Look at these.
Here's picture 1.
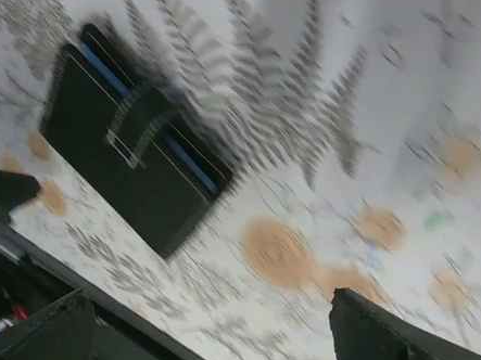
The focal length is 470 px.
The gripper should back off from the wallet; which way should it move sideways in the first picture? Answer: right
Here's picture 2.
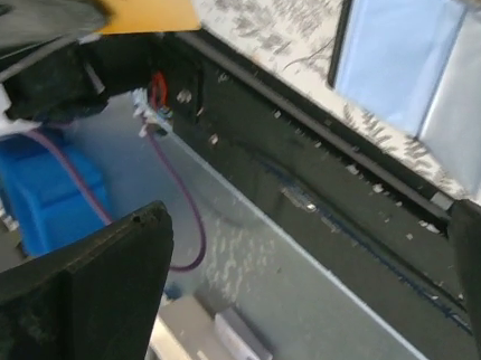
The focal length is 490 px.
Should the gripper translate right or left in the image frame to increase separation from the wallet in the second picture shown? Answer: left
